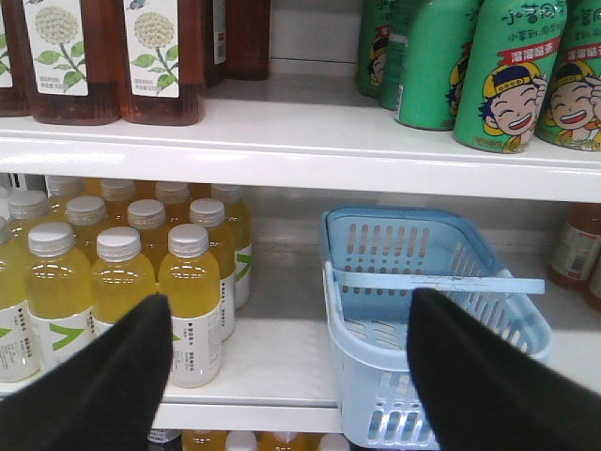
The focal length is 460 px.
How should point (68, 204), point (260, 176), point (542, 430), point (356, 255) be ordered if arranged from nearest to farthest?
point (542, 430)
point (260, 176)
point (68, 204)
point (356, 255)

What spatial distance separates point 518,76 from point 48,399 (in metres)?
0.39

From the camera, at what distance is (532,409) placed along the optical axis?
0.225ft

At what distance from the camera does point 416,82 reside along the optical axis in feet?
1.45

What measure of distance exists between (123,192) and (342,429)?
36.8cm

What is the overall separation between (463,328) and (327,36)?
0.64 meters

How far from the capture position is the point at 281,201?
795 mm

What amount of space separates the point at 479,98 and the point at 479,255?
0.23 m

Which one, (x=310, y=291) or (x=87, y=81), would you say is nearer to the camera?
(x=87, y=81)

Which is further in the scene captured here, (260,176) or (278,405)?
(278,405)

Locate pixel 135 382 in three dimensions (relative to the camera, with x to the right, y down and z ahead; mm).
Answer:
(-31, 35, 94)

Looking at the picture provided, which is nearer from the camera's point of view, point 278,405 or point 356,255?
point 278,405

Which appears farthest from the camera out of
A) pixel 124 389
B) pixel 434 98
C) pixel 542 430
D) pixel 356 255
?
pixel 356 255

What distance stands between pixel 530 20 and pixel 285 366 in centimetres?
43.4

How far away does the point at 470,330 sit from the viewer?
96 mm

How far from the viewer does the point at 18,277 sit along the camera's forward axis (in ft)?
1.54

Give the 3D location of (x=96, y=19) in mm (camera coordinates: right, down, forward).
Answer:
(-151, -148, 365)

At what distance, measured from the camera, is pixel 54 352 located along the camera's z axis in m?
0.47

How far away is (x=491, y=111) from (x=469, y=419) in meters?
0.35

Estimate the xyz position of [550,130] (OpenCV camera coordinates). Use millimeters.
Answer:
(243, -72, 433)

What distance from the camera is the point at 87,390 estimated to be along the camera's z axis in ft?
0.24

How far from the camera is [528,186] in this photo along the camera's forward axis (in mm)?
387

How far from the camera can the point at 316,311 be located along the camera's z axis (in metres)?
0.65
